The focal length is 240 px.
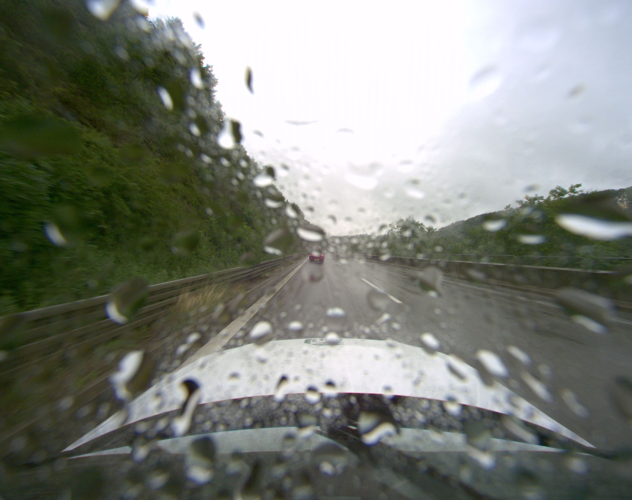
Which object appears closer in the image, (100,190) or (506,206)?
(100,190)

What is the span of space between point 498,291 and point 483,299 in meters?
1.92

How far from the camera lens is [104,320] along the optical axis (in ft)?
11.3

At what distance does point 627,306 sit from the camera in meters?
5.55

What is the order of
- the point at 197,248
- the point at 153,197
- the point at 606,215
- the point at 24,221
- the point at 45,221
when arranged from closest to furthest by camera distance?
the point at 24,221 < the point at 45,221 < the point at 153,197 < the point at 197,248 < the point at 606,215

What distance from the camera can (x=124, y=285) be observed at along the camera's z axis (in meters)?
4.62

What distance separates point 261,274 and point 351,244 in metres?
65.0

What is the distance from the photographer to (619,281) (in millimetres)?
6163

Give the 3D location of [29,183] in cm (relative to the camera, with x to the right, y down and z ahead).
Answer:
(-438, -97, 356)

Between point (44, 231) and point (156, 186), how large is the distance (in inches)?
138

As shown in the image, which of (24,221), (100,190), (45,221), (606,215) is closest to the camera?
(24,221)

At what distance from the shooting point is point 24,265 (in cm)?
374

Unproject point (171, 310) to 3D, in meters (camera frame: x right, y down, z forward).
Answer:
(-2.97, 1.21, 4.70)

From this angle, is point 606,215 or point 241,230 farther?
point 606,215

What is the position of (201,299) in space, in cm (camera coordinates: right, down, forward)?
(-280, 117, 555)

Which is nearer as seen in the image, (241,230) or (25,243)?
(25,243)

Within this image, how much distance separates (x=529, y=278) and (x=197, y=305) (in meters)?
11.1

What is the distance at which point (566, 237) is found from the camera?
42.5ft

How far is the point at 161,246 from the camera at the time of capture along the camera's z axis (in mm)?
7994

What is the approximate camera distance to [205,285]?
6249 millimetres

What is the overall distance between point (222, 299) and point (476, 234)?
2322 centimetres

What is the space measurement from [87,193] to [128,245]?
80.1 inches

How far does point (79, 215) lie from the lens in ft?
16.7
